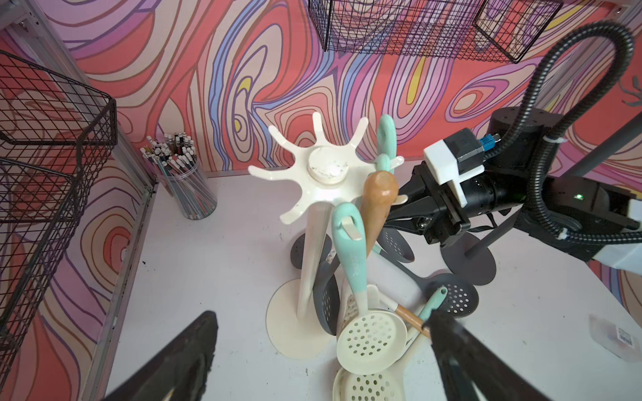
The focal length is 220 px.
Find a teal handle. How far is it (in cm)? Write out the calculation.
Location: (351, 249)
Opposite edges: (335, 250), (365, 245)
Apparent size = √((365 − 335)² + (250 − 245)²) = 30 px
True size ≈ 1.8 cm
Distance = focal length × true size / apparent size = 220 × 1.8 / 30 = 13.2 cm
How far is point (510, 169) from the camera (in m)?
0.270
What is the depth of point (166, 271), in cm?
47.8
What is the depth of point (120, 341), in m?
0.401
